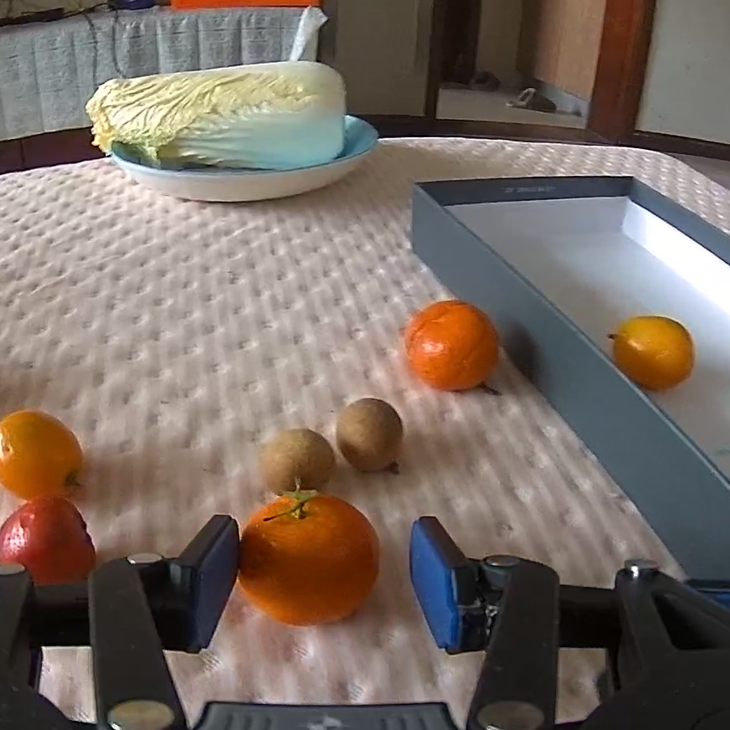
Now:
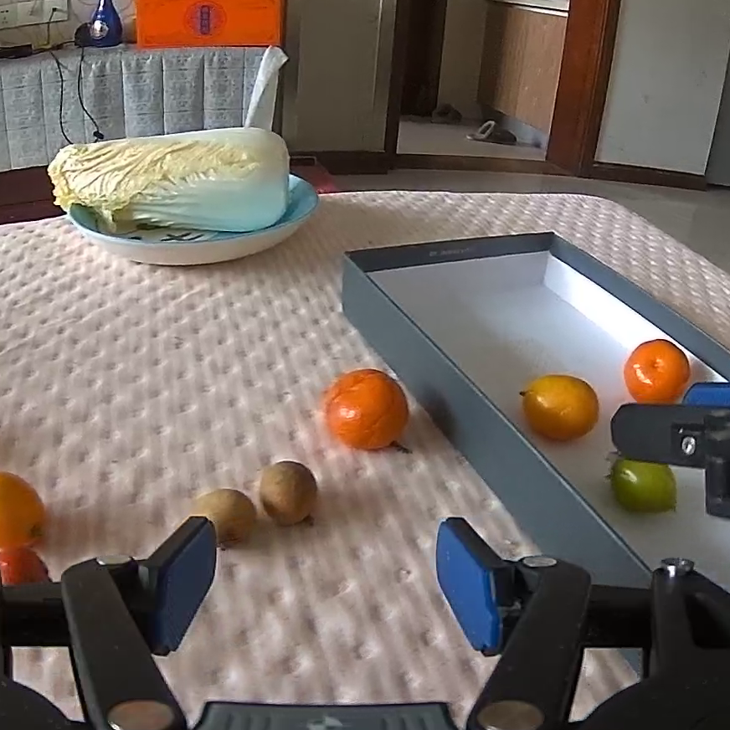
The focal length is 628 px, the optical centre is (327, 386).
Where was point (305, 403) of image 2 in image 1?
[379, 341]
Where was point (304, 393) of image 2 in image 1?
[377, 329]
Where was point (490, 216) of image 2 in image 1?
[553, 163]
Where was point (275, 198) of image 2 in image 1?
[332, 134]
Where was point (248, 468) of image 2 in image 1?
[319, 409]
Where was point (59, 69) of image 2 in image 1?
[92, 30]
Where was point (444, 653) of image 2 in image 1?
hidden
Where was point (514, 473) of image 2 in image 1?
[624, 415]
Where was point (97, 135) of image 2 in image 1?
hidden
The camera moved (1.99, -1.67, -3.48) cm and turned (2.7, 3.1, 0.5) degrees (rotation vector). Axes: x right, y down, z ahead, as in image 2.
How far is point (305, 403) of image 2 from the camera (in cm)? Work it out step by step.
In image 1: (379, 341)
Lens distortion: small
With the camera's turn undone = (379, 341) rotated by (-2.7, -3.1, -0.5) degrees = (345, 370)
Disparity in x = 345 − 305 = 40 px
Pixels from centre = 345 − 327 = 18 px
Depth = (focal length × move right − pixels from centre × move ahead) / disparity = (628 × 1.99 − 18 × (-3.48)) / 40 = (1249.72 − (-62.64)) / 40 = 1312.36 / 40 = 32.8 cm
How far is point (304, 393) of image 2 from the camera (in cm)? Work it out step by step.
In image 1: (377, 329)
Lens distortion: small
With the camera's turn undone = (377, 329) rotated by (-2.7, -3.1, -0.5) degrees = (342, 359)
Disparity in x = 342 − 304 = 38 px
Pixels from centre = 342 − 327 = 15 px
Depth = (focal length × move right − pixels from centre × move ahead) / disparity = (628 × 1.99 − 15 × (-3.48)) / 38 = (1249.72 − (-52.2)) / 38 = 1301.92 / 38 = 34.3 cm
